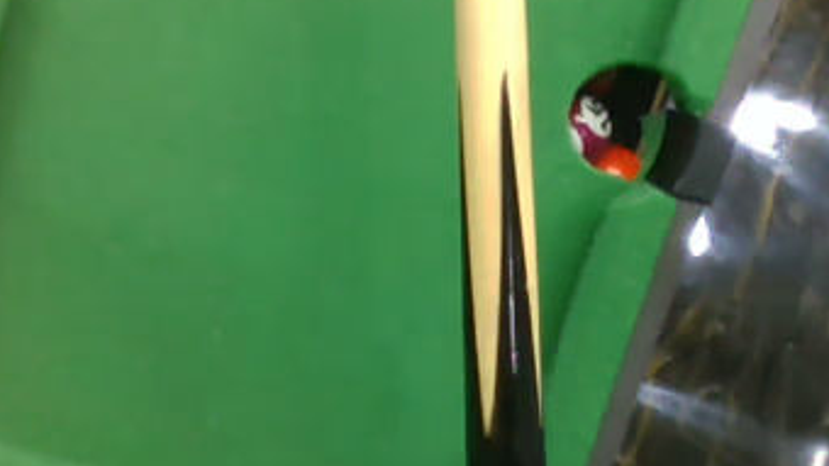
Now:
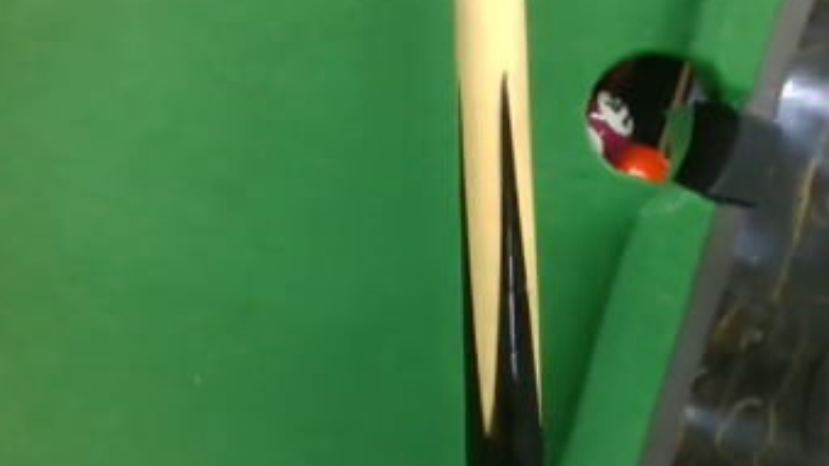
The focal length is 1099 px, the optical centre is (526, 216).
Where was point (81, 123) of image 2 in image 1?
[126, 101]
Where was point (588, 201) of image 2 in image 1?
[565, 193]
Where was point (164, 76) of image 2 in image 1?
[199, 64]
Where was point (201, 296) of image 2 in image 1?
[221, 258]
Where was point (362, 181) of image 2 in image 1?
[367, 165]
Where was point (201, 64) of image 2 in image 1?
[232, 55]
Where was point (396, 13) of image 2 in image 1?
[404, 19]
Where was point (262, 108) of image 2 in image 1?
[283, 96]
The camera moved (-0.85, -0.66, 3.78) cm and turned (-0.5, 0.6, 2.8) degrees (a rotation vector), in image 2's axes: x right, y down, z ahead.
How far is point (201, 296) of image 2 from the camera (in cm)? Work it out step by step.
In image 1: (221, 258)
Lens distortion: small
Without the rotation = (221, 258) rotated by (0.5, -0.6, -2.8) degrees = (211, 264)
Shift in y = 264 − 296 = -32 px
Pixels from centre = 264 − 216 = 48 px
Depth = (focal length × move down − pixels from centre × move ahead) / shift = (1099 × (-0.66) − 48 × 3.78) / (-32) = (-725.34 − 181.44) / (-32) = -906.78 / (-32) = 28.3 cm
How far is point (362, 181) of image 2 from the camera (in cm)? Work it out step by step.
In image 1: (367, 165)
Lens distortion: small
Without the rotation = (367, 165) rotated by (0.5, -0.6, -2.8) degrees = (353, 163)
Shift in y = 163 − 181 = -18 px
Pixels from centre = 163 − 216 = -53 px
Depth = (focal length × move down − pixels from centre × move ahead) / shift = (1099 × (-0.66) − (-53) × 3.78) / (-18) = (-725.34 − (-200.34)) / (-18) = -525 / (-18) = 29.2 cm
